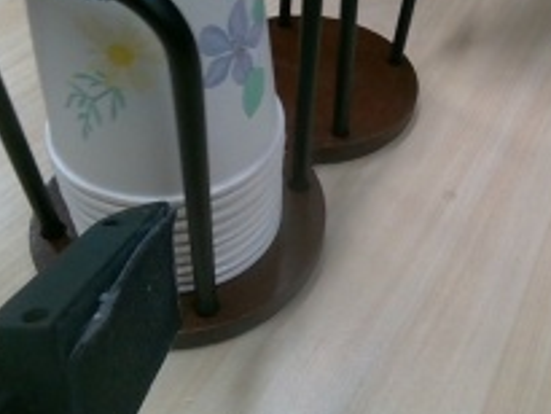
How far do you reckon pixel column 210, row 47 is from pixel column 272, row 143 (centimetres)?
4.6 cm.
Could you estimate how far pixel column 210, row 47 is from the camera (centimetres)?
14.0 cm.
pixel column 71, row 399 or pixel column 487, row 318 nearer to camera
Pixel column 71, row 399.
I want to know how far pixel column 321, row 84 is from the camera. Answer in centimetres.
27.6 cm.
the depth at pixel column 224, row 237 (centimetres)?
18.3 cm.
how far is pixel column 71, row 399 from pixel column 321, row 84 in real life
Answer in centimetres.
22.7 cm.
